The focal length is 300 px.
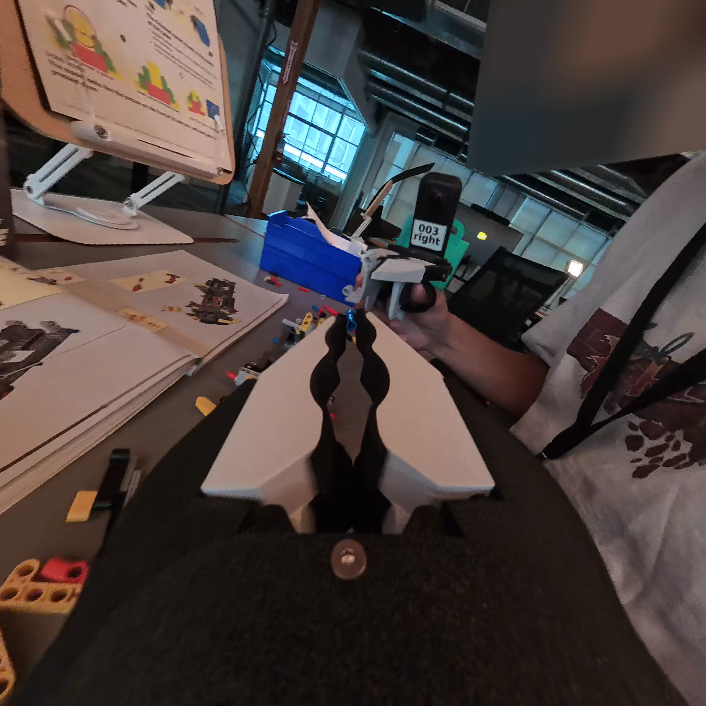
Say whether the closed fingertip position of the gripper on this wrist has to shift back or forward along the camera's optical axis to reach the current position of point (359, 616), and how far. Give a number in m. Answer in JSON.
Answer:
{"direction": "back", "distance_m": 0.109}

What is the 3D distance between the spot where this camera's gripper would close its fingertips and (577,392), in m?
0.298

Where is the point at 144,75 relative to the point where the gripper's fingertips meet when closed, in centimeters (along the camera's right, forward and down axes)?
(-26.3, 22.1, -33.5)

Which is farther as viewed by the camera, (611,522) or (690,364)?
(611,522)

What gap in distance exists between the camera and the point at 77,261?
0.340 m

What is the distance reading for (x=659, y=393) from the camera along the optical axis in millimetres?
233

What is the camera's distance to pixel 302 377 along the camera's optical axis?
9.6 cm

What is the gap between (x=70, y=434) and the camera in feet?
0.571

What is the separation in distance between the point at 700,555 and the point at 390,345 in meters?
0.279

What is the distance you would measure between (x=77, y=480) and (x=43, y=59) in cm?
39.4

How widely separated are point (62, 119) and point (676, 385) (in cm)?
61.0

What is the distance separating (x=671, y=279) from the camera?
0.802 ft

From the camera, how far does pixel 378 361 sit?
10.4cm

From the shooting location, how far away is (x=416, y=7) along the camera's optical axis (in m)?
0.691

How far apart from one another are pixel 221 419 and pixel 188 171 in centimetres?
51.7

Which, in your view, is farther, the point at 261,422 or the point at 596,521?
the point at 596,521

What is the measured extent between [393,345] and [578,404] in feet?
1.013

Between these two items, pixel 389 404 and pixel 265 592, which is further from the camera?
pixel 389 404

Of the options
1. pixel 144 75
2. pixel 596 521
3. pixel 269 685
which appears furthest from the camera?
pixel 144 75

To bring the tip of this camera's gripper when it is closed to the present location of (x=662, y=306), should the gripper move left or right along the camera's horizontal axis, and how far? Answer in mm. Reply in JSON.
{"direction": "right", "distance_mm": 259}

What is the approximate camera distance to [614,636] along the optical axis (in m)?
0.045

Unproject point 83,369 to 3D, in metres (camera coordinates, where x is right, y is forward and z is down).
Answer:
(-0.192, 0.211, 0.012)

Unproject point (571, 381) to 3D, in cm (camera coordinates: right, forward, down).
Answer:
(24.1, 32.7, 3.1)

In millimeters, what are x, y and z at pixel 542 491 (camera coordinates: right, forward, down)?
(41, 64, 30)

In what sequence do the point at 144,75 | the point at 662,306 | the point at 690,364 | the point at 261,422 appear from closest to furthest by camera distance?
the point at 261,422
the point at 690,364
the point at 662,306
the point at 144,75

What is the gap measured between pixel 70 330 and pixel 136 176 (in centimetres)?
250.7

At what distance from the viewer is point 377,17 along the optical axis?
4224mm
